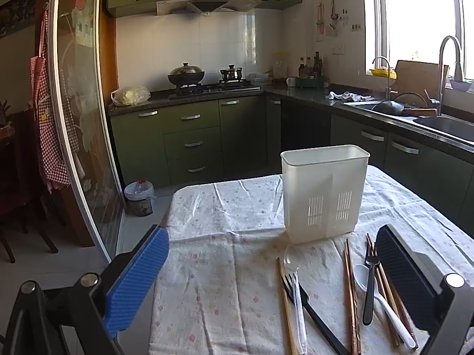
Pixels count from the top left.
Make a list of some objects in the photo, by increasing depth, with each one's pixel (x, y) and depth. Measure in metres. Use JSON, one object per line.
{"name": "wooden chopstick", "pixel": [397, 304], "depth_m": 0.284}
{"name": "white plastic spoon", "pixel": [361, 271], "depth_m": 0.356}
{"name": "black fork", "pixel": [371, 259], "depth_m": 0.369}
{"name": "clear plastic spoon", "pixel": [290, 266], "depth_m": 0.381}
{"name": "translucent plastic container", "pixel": [323, 187], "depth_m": 0.396}
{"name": "white trash bin", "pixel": [139, 194], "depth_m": 1.660}
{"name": "metal cooking pot", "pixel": [185, 74], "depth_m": 1.894}
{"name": "black wok", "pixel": [187, 78], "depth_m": 1.928}
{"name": "metal cooking pot", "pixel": [233, 73], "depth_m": 2.141}

